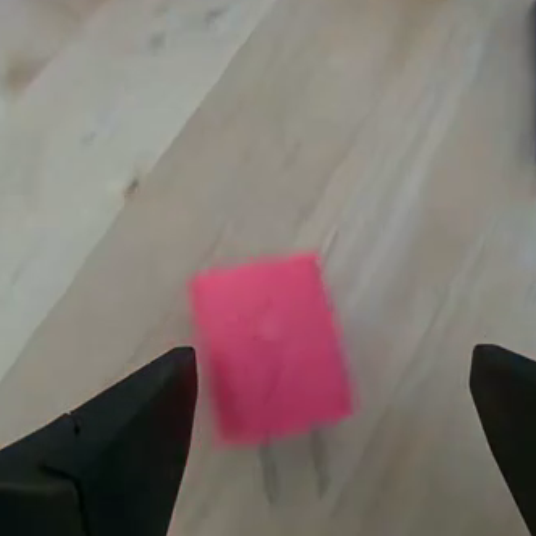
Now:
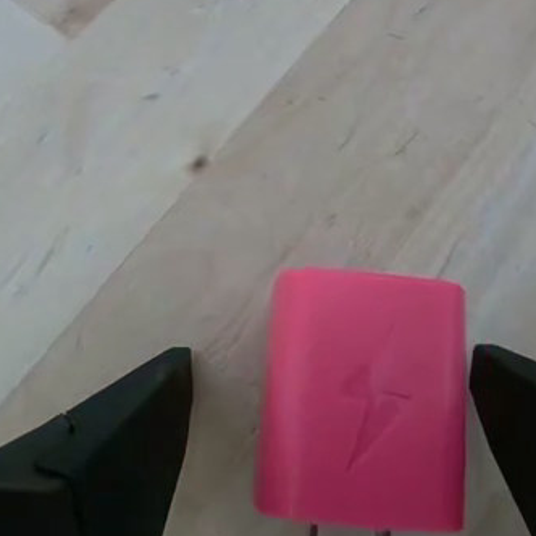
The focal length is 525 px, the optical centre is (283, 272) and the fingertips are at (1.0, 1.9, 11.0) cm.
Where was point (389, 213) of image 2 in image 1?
[287, 212]
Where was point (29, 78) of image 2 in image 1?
out of view
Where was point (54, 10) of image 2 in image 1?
out of view
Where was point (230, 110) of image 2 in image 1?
[154, 142]
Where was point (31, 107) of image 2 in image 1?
out of view
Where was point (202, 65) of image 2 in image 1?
[128, 108]
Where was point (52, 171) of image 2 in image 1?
[12, 205]
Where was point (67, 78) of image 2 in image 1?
[16, 128]
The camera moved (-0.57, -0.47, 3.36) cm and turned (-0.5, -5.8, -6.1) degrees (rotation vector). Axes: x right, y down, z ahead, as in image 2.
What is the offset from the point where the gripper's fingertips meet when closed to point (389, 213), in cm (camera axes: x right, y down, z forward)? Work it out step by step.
Match in image 1: (287, 212)
Lens distortion: small
Corrected for the turn = (287, 212) rotated by (0.5, 5.8, 6.1) degrees = (347, 211)
Parallax in x = 347 - 389 = -42 px
Pixels from centre = 347 - 283 = 64 px
Depth = (focal length × move right - pixels from centre × move ahead) / parallax = (525 × (-0.57) - 64 × 3.36) / (-42) = (-299.25 - 215.04) / (-42) = -514.29 / (-42) = 12.2 cm
Right of the camera = (x - centre x) × depth / focal length = (389 - 283) × 12.2 / 525 = 2.5 cm
Down from the camera = (y - centre y) × depth / focal length = (213 - 272) × 12.2 / 525 = -1.4 cm
From the fingertips = (right, down, depth) - fingertips = (2.5, -1.4, 12.2) - (1.0, 1.9, 11.0) = (1.5, -3.3, 1.2) cm
Between the fingers? no
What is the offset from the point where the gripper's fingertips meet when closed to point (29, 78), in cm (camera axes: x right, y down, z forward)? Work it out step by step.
Match in image 1: out of view, so can't triangulate
Depth ≈ 12.0 cm
Right of the camera = (x - centre x) × depth / focal length = (29 - 283) × 12.0 / 525 = -5.8 cm
Down from the camera = (y - centre y) × depth / focal length = (78 - 272) × 12.0 / 525 = -4.4 cm
From the fingertips = (right, down, depth) - fingertips = (-5.8, -4.4, 12.0) - (1.0, 1.9, 11.0) = (-6.8, -6.3, 1.0) cm
Between the fingers? no
